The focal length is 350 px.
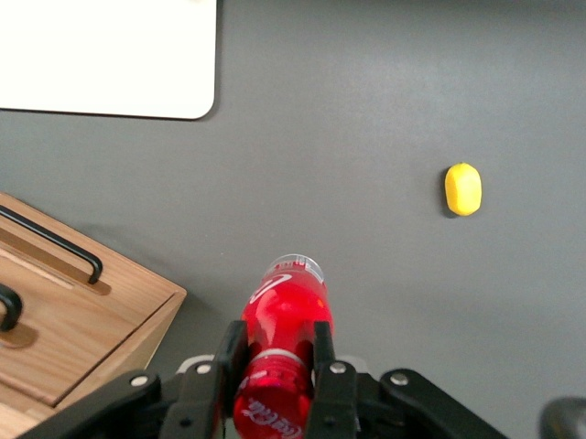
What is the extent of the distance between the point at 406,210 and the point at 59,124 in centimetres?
56.6

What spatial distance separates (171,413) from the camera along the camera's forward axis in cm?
8.2

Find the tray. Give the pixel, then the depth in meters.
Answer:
(110, 56), 0.531 meters

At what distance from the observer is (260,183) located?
0.565 meters

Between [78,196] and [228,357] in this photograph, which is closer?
[228,357]

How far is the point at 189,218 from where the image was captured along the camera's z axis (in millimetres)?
568

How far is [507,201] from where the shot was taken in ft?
1.915

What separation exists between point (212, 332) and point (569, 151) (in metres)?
0.666

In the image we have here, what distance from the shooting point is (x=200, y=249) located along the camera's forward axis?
0.575 metres

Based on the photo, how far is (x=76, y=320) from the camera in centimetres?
36.7

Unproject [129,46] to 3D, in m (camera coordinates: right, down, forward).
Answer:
(-0.255, -0.264, 0.530)

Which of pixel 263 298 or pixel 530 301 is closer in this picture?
pixel 263 298

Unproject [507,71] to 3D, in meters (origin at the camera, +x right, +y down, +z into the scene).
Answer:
(0.335, -0.236, 0.557)

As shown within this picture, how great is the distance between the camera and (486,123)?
56.6 centimetres

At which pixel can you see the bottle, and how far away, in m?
(285, 320), 0.161 m

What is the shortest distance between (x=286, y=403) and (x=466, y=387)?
640 mm

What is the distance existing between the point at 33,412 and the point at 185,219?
344mm

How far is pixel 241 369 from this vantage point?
136mm

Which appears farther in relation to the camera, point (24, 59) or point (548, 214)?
point (548, 214)
